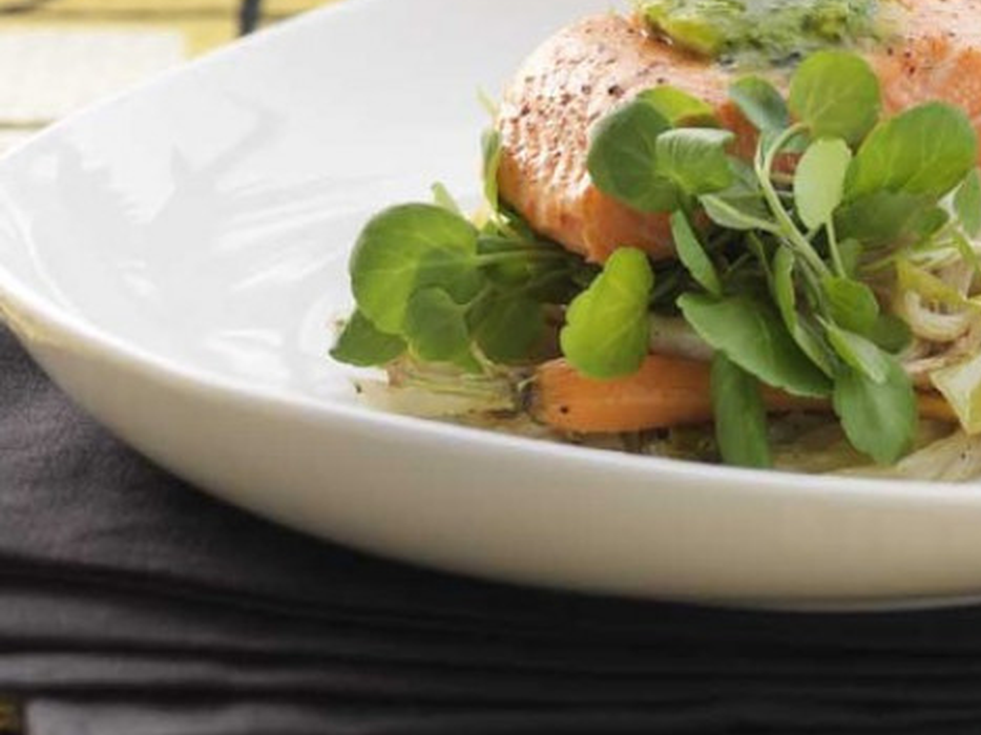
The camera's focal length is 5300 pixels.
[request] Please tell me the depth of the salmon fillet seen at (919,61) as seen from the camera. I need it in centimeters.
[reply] About 89.1 cm from the camera.
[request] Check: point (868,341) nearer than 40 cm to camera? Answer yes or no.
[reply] no
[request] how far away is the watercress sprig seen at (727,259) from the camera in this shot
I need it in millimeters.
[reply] Its depth is about 841 mm.
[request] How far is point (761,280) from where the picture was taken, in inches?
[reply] Close to 33.0 in.
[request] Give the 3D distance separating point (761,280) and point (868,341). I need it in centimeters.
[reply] The distance is about 2.0 cm.
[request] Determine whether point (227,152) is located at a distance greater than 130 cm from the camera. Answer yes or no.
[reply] no
